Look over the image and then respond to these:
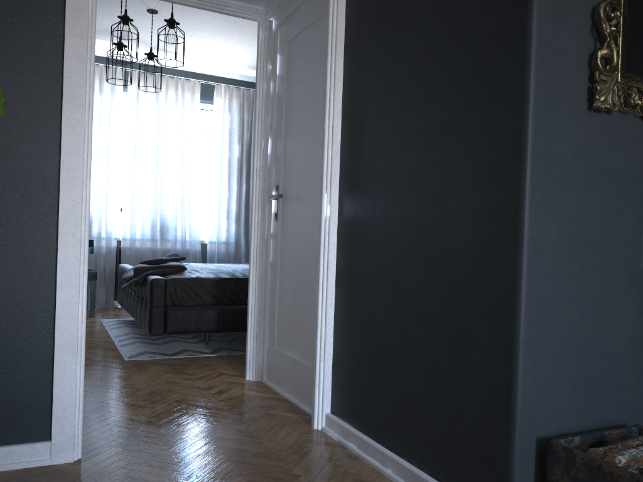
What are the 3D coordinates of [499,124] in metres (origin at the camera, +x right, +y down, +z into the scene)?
(0.52, -0.36, 1.62)

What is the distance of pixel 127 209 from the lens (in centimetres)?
647

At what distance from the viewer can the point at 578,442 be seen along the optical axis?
1.56 m

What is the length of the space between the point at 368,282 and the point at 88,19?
145cm

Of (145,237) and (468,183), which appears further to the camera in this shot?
(145,237)

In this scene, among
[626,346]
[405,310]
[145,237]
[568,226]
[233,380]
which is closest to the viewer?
[568,226]

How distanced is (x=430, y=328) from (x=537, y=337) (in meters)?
0.40

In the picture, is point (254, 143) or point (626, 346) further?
point (254, 143)

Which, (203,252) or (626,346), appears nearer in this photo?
(626,346)

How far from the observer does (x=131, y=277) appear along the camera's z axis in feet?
14.0

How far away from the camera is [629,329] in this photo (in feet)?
5.67

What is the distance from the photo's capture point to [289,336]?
10.0 feet

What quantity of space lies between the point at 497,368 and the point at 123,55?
4386mm

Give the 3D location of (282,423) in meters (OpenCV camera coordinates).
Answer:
(-0.18, 0.81, 2.58)

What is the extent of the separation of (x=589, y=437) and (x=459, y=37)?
1275 mm

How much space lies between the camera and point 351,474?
6.68 ft

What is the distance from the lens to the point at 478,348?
5.49ft

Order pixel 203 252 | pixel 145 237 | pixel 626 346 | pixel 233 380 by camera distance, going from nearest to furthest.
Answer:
1. pixel 626 346
2. pixel 233 380
3. pixel 145 237
4. pixel 203 252

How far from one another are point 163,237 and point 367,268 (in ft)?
15.8

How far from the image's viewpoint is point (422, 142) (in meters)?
1.95

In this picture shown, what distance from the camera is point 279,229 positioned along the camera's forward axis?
10.5 ft

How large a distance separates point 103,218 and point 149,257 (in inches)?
26.7

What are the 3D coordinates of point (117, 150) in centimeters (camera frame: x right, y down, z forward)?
(-235, -115, 642)
